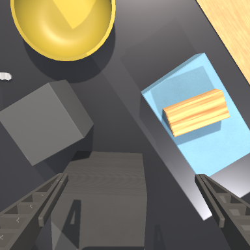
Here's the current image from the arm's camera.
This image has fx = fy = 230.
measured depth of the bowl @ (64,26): 9 inches.
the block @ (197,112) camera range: 7 inches.
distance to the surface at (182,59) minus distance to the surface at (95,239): 2 inches.
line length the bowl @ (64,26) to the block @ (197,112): 6 inches.
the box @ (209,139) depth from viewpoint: 8 inches.
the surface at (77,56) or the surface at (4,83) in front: The surface at (77,56).
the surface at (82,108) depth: 9 inches.
